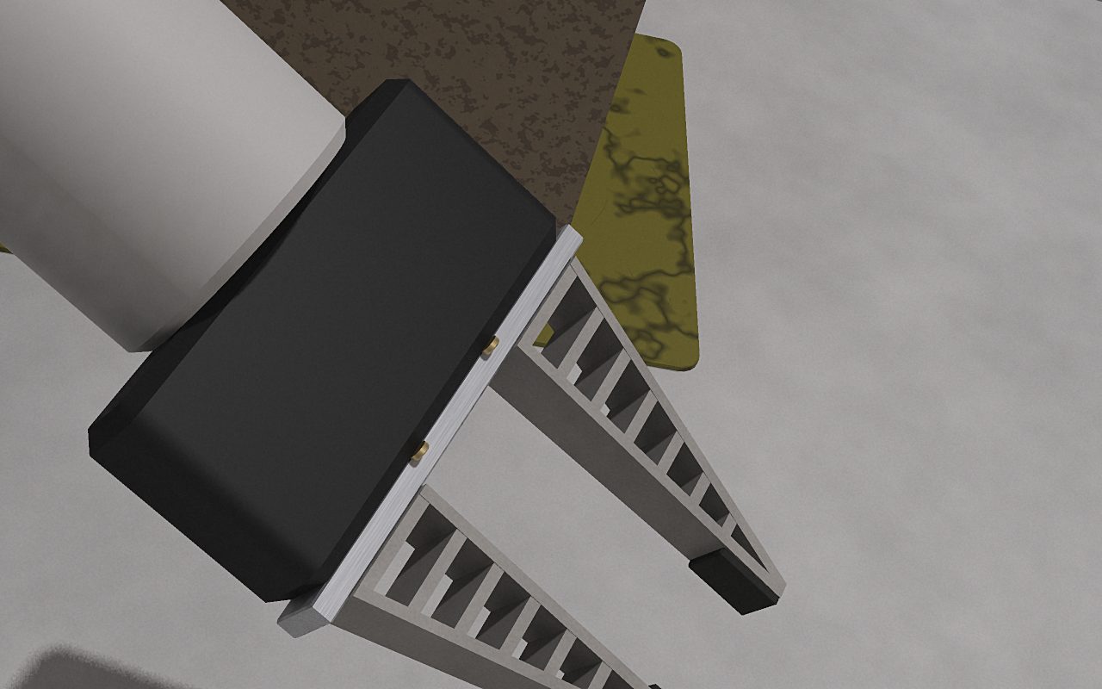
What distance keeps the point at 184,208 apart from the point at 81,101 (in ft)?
0.094

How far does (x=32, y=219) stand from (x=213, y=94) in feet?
0.146

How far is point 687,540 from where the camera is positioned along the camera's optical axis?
439 millimetres

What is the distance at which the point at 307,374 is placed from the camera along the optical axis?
37.7 cm

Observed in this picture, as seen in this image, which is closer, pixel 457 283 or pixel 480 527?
pixel 457 283

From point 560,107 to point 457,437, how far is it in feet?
0.401

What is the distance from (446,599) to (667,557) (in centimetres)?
22.9

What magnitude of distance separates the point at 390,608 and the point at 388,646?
0.020m

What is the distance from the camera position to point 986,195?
80.5cm

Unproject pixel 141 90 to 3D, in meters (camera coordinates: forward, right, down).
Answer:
(0.354, -0.081, -0.050)

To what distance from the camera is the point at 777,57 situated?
840mm

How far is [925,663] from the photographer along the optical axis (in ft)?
2.016

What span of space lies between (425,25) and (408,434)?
9.39 inches

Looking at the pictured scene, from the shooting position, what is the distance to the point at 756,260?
737mm

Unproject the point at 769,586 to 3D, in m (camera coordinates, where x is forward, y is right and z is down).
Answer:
(0.438, 0.053, 0.059)

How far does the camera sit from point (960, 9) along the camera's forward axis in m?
0.906

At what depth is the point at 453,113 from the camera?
61.4 centimetres

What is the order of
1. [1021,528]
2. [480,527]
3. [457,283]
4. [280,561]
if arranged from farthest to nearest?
[1021,528] → [480,527] → [457,283] → [280,561]

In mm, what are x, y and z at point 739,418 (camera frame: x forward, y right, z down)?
(673, 71, 28)

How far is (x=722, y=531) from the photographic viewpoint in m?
0.434

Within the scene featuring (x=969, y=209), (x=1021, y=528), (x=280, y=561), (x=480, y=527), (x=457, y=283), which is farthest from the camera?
(x=969, y=209)

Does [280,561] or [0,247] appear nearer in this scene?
[280,561]

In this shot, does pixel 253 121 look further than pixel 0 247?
No
